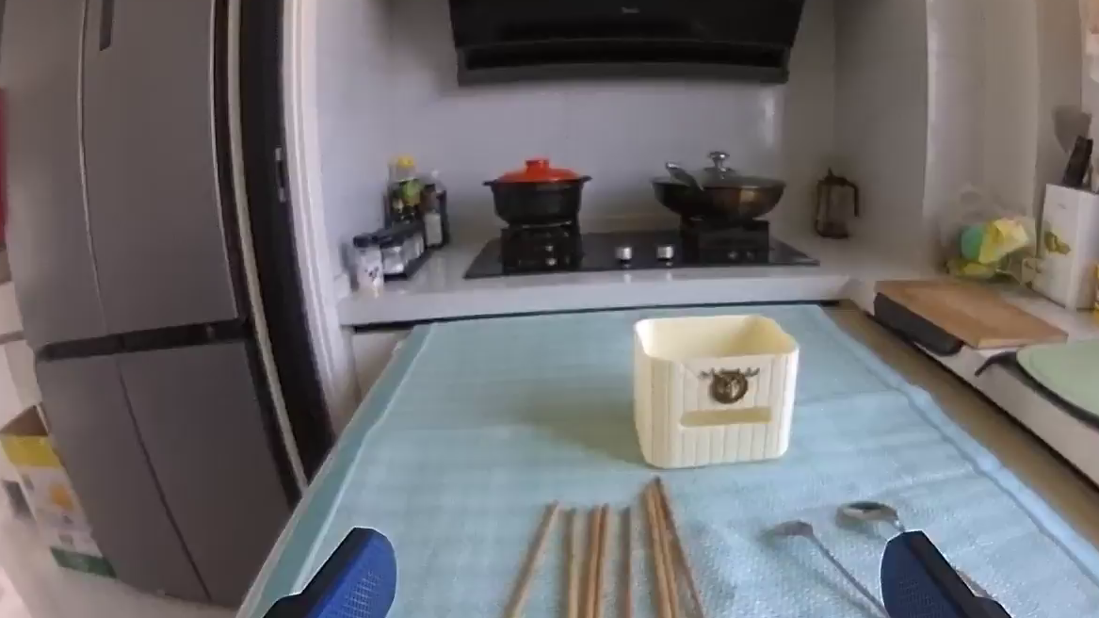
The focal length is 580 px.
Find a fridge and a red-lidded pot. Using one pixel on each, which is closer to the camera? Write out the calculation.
Fridge: pixel (202, 436), depth ≈ 102.1 cm
Red-lidded pot: pixel (542, 194), depth ≈ 122.6 cm
Comparison: 102.1 < 122.6
Answer: fridge
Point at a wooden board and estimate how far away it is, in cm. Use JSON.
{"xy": [971, 313], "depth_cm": 83.4}
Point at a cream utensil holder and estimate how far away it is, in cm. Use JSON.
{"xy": [715, 381], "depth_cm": 56.6}
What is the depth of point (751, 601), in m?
0.424
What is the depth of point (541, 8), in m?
1.197
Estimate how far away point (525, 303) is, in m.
1.066
